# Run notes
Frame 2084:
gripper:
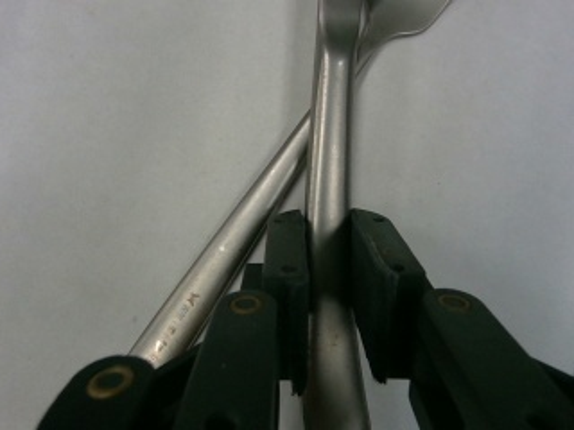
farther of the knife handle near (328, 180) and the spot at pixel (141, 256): The spot at pixel (141, 256)
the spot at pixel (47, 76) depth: 11.7 cm
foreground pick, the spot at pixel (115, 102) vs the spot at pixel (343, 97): The spot at pixel (343, 97)
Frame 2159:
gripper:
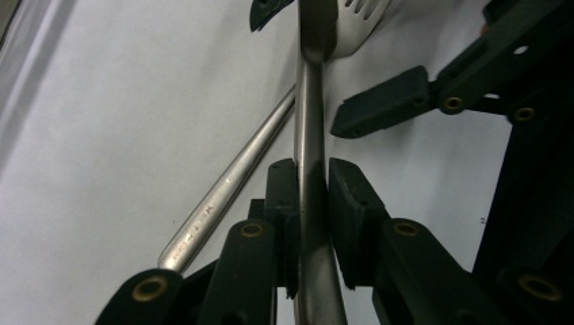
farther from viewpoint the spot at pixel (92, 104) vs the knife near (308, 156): The spot at pixel (92, 104)
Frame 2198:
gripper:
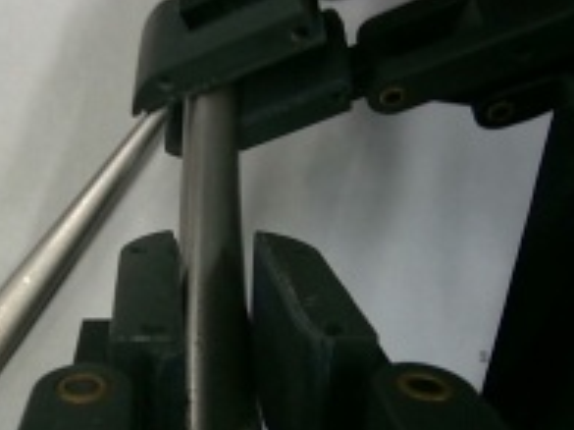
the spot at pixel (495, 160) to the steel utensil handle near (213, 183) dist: 12.8 cm
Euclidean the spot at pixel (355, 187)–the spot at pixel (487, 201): 3.9 cm
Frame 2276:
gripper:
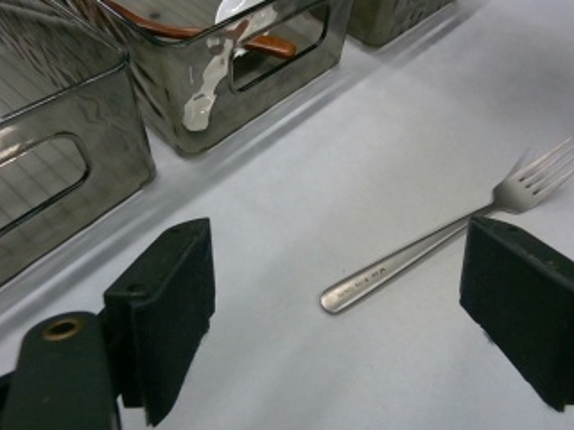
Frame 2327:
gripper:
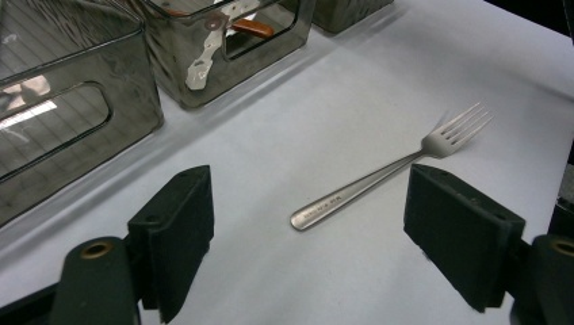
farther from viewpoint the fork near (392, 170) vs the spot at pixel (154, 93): The fork near (392, 170)
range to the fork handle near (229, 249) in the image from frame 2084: 11.3 cm
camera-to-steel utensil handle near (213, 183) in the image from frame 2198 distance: 9.5 cm
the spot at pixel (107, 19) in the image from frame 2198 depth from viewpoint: 17.8 cm
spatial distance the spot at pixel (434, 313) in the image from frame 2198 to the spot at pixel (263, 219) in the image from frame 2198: 5.4 cm
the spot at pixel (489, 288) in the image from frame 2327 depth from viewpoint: 7.0 cm
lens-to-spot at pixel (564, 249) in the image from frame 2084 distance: 11.4 cm
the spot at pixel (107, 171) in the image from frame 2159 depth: 14.2 cm
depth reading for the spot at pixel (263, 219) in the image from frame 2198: 18.0 cm
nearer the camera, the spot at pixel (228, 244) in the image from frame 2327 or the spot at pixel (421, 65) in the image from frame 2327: The spot at pixel (228, 244) in the image from frame 2327
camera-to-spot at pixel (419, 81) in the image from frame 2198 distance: 13.6 cm
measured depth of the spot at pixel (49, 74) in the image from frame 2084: 11.7 cm
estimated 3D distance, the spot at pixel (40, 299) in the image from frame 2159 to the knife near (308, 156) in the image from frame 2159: 14.5 cm
